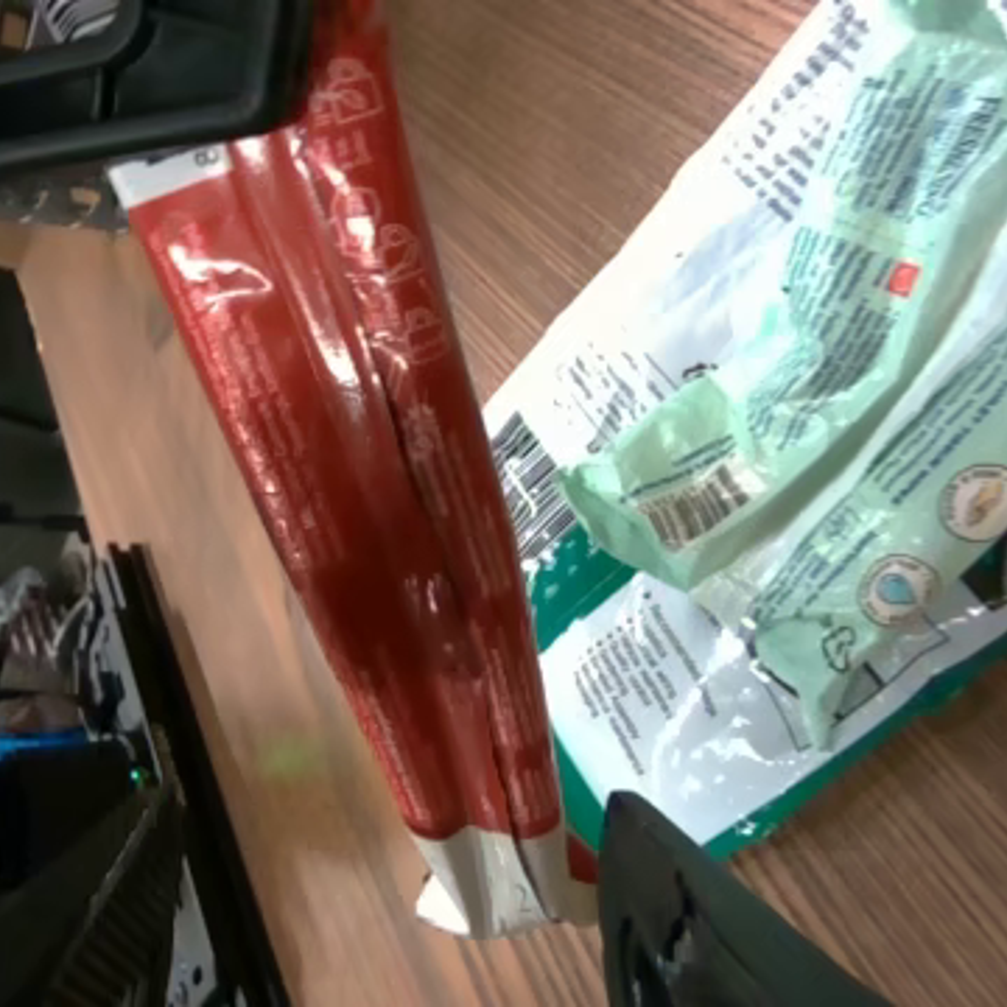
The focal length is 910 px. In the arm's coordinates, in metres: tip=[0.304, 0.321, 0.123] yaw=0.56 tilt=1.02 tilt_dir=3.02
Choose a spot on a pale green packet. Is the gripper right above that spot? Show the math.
Pale green packet: pixel (711, 474)
Spot straight below the gripper: (536, 809)
Offset right in the image ≈ -0.024 m, ignoring height (the point only appears right of the landing spot because of the viewpoint)
Offset up in the image ≈ 0.053 m
Image right, in the arm's axes = (cos(yaw), sin(yaw)) = (cos(0.56), sin(0.56)) = (0.847, 0.531)
Image up, in the arm's axes = (-sin(yaw), cos(yaw)) = (-0.531, 0.847)
Move = offset right × image right + offset up × image up = -0.024 × (0.847, 0.531) + 0.053 × (-0.531, 0.847) = (-0.048, 0.032) m
Target = tip + move = (0.304, 0.321) + (-0.048, 0.032) = (0.256, 0.353) m
Length of the move = √((-0.048)² + 0.032²) = 0.058 m
Lined up (within 0.02 m)? 0.058 ≥ 0.02, so no
